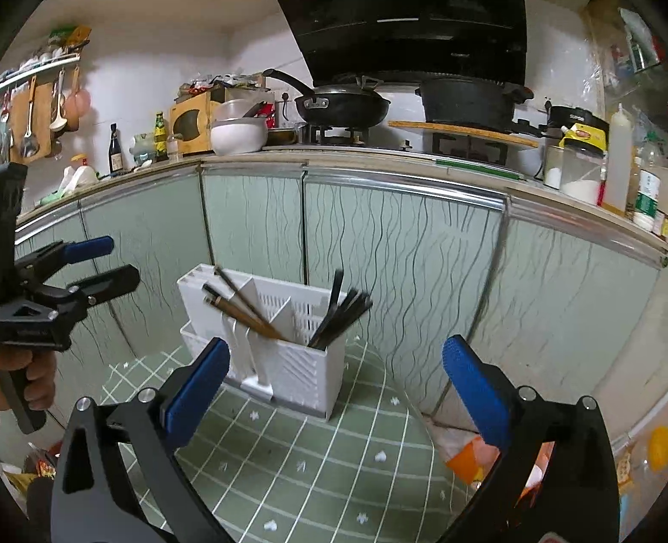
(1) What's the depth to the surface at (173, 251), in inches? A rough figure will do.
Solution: About 31 inches.
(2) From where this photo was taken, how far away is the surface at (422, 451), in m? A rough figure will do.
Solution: About 0.29 meters from the camera.
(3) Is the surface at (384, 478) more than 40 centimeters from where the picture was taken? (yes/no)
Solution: no
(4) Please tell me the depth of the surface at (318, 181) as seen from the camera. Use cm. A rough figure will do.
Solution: Approximately 58 centimeters.
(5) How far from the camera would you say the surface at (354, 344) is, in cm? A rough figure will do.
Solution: That's 50 centimeters.
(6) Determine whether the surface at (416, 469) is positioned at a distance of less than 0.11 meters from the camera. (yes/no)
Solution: no
